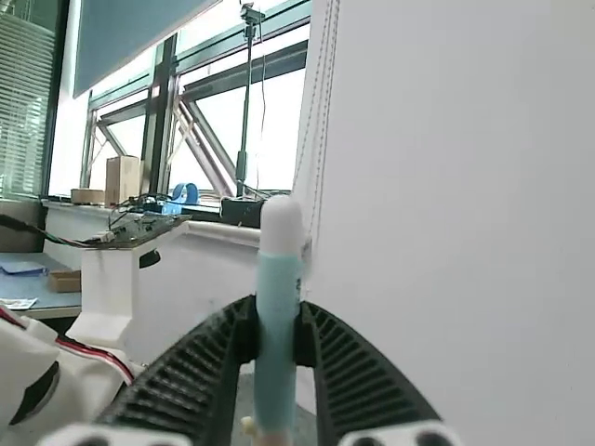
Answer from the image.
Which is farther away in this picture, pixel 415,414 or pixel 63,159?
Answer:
Pixel 63,159
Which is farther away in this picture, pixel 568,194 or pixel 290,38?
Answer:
Pixel 290,38
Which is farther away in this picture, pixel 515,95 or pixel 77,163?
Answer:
Pixel 77,163
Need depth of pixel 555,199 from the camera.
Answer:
Approximately 0.453 m
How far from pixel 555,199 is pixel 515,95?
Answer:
Approximately 0.130 m
